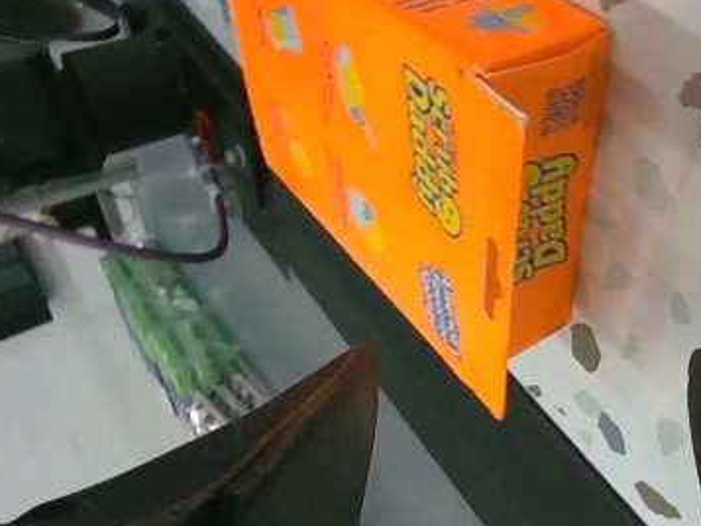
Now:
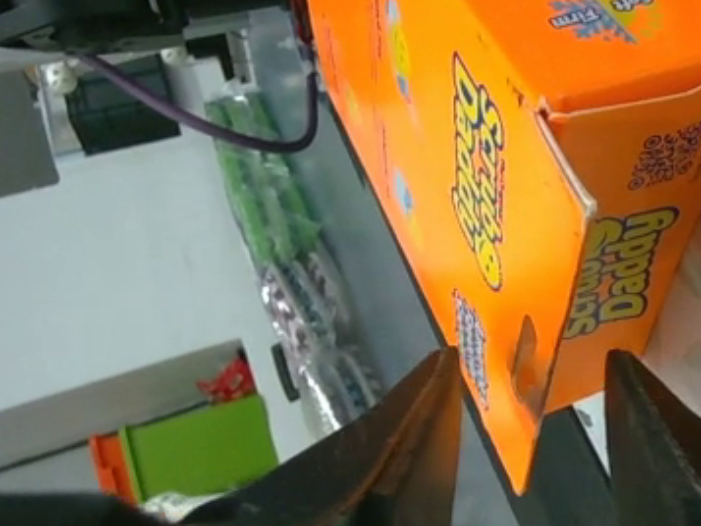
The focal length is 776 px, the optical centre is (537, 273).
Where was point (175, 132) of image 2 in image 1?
[47, 317]
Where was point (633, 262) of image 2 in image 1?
[552, 207]
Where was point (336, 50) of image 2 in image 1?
[283, 116]
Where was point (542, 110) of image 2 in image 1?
[478, 74]
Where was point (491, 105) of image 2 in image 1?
[438, 88]
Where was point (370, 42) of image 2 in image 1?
[320, 93]
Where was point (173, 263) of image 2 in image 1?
[62, 454]
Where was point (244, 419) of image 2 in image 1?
out of view
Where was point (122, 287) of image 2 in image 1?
[7, 491]
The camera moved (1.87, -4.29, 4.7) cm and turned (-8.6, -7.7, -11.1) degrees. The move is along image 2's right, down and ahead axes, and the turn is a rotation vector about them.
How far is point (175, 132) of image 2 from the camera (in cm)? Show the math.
In image 1: (47, 317)
Lens distortion: too large to triangulate
Depth: about 291.5 cm
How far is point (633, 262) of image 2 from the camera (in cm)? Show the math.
In image 1: (552, 207)
Lens distortion: small
Without the rotation = (552, 207) rotated by (8.6, 7.7, 11.1) degrees = (683, 101)
Shift in y = 101 - 262 = -161 px
Pixels from centre = 101 - 273 = -172 px
Depth = (focal length * move down - pixels from centre * move ahead) / shift = (776 * (-4.29) - (-172) * 4.7) / (-161) = (-3329.04 - (-808.4)) / (-161) = -2520.64 / (-161) = 15.7 cm
